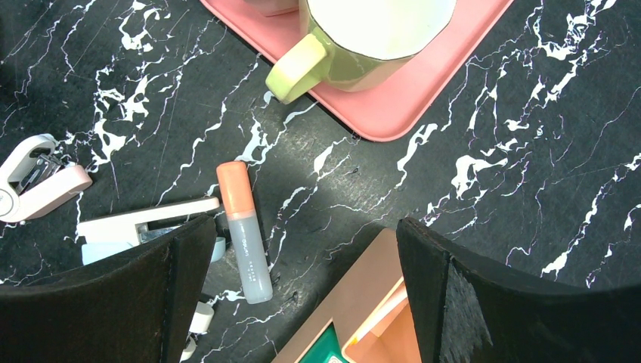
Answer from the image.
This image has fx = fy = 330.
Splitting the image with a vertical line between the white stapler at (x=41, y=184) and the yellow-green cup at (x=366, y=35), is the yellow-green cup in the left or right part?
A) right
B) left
A)

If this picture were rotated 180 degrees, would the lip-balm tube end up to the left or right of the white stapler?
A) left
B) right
A)

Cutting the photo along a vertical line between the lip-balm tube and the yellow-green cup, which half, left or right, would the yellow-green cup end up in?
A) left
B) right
B)

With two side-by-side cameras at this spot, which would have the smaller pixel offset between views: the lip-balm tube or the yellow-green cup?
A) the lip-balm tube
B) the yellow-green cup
A)

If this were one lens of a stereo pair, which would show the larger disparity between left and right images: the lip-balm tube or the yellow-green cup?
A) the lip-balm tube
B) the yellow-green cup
B)

